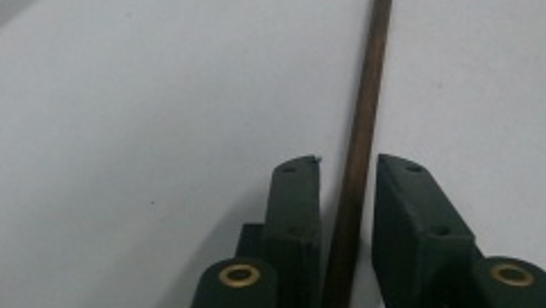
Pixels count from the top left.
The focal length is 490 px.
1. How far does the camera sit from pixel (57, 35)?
13.7cm.
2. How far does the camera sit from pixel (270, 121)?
12.6cm.
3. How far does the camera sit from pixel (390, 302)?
8.4cm.
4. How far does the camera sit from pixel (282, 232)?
7.5cm.
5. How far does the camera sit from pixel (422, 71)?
13.4cm.
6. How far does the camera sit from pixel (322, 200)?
11.0cm.
